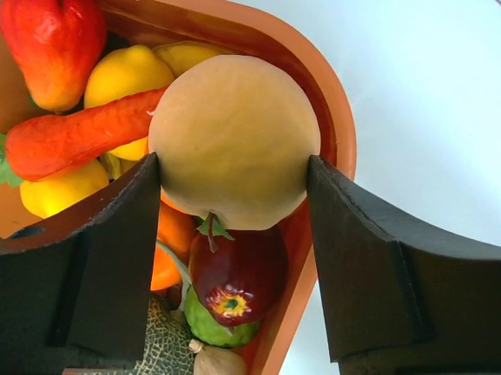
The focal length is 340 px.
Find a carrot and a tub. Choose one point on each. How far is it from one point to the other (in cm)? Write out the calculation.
Carrot: pixel (73, 139), depth ≈ 20.1 cm
Tub: pixel (335, 122), depth ≈ 16.2 cm
Gap in the image plane ≈ 14.3 cm
Depth gap = 20.1 − 16.2 = 3.9 cm
Straight-line distance = √(gap in the image plane² + depth gap²) = √(14.3² + 3.9²) = 14.8 cm
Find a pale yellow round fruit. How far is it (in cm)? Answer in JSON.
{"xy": [230, 122], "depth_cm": 12.9}
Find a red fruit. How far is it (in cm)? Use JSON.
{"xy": [51, 35], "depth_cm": 20.2}
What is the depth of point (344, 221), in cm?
9.5
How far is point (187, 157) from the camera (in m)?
0.132
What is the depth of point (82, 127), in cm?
19.9
